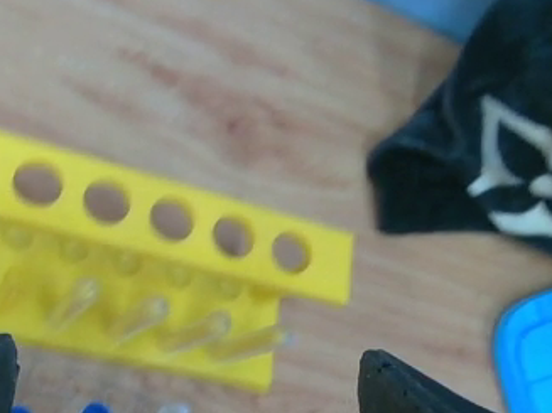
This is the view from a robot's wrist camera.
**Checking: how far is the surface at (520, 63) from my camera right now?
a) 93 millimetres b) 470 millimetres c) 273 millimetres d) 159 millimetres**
b

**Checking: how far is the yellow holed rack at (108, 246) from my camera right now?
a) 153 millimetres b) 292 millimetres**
b

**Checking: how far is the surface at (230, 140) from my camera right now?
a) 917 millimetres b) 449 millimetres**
b

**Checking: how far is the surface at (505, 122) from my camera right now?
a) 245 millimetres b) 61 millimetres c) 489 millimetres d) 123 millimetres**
c

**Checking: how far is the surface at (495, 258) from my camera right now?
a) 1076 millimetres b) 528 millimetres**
b

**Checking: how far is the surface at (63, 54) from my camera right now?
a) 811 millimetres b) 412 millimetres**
b

